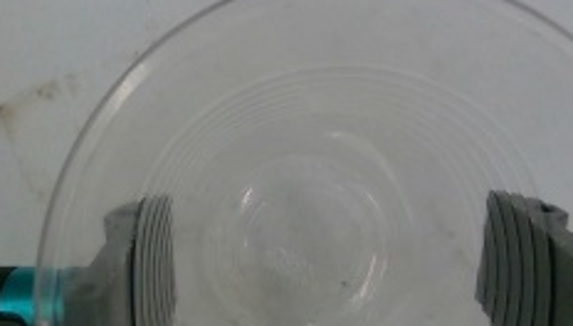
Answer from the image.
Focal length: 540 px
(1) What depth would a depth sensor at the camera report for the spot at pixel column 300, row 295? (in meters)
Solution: around 0.170 m
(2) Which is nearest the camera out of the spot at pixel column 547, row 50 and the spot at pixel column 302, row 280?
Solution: the spot at pixel column 302, row 280
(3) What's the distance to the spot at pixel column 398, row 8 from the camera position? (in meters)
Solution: around 0.210 m
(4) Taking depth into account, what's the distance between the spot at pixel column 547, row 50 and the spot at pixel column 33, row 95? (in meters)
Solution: around 0.190 m
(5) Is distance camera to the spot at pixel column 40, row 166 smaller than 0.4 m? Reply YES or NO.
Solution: YES
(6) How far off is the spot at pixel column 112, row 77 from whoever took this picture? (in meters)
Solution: around 0.193 m
